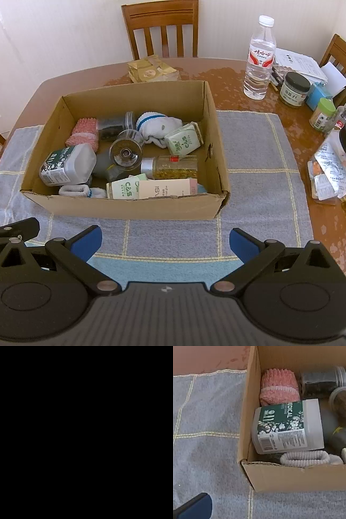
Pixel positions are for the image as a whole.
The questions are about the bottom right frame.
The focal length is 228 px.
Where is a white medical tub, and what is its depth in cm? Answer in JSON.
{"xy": [286, 427], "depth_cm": 25.5}
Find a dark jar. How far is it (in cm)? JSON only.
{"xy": [321, 383], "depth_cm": 34.9}
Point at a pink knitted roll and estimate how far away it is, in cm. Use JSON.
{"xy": [278, 387], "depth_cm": 35.4}
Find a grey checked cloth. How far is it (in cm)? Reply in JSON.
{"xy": [182, 435], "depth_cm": 36.0}
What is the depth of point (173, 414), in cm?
38.4
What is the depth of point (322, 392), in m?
0.358
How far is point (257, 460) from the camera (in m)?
0.296
